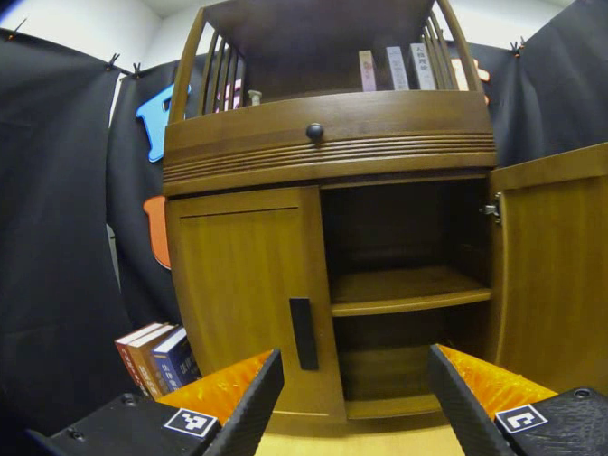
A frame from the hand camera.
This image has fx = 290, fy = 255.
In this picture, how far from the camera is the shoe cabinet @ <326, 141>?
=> It's 39.7 cm away.
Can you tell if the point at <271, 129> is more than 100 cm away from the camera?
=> no
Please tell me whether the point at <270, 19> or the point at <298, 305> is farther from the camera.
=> The point at <270, 19> is farther.
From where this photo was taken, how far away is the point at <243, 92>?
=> Roughly 76.0 cm.
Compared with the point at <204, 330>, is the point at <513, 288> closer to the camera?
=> yes
